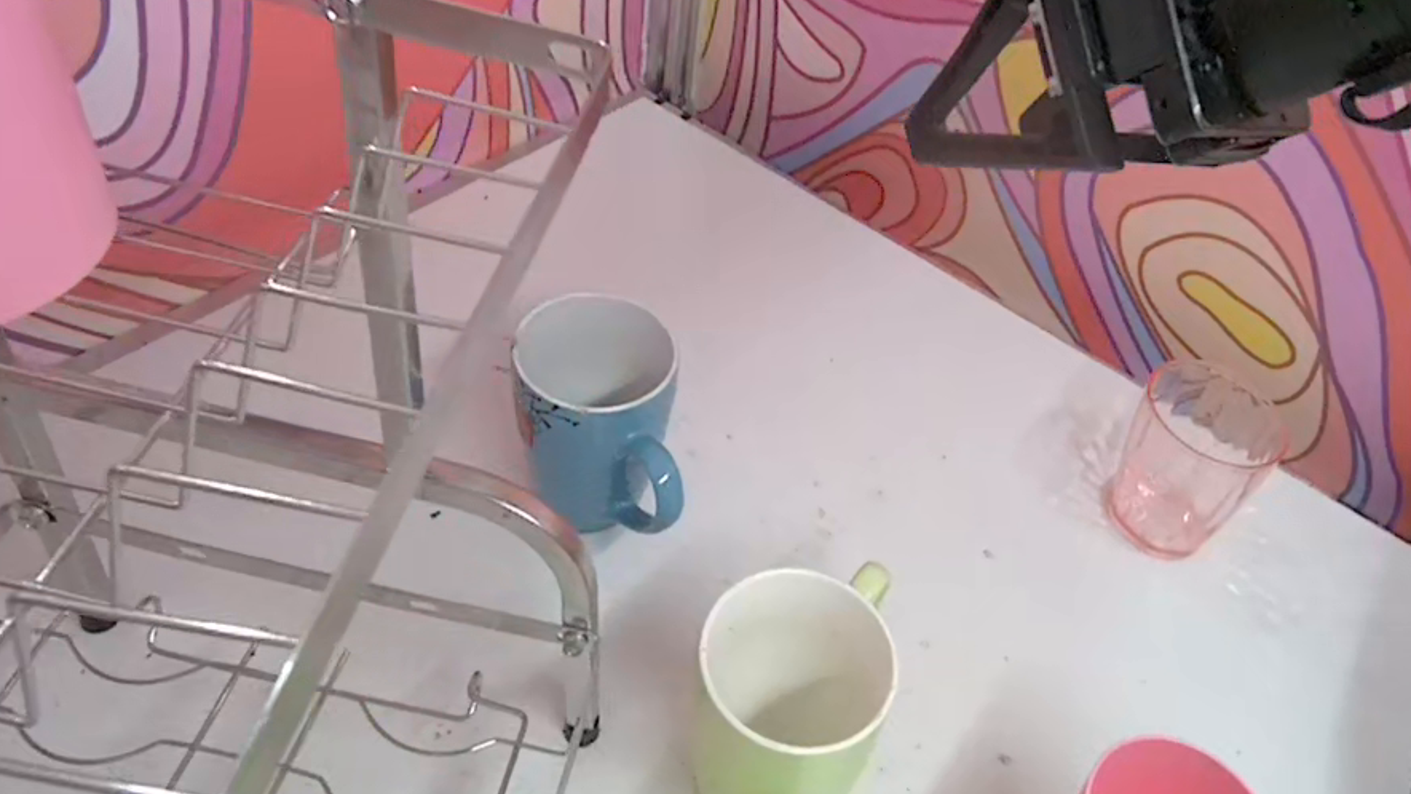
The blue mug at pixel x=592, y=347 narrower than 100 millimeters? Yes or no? yes
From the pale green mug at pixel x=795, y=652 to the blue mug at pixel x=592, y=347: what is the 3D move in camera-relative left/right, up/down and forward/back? left by 111 millimeters, up by 134 millimeters, forward by 88 millimeters
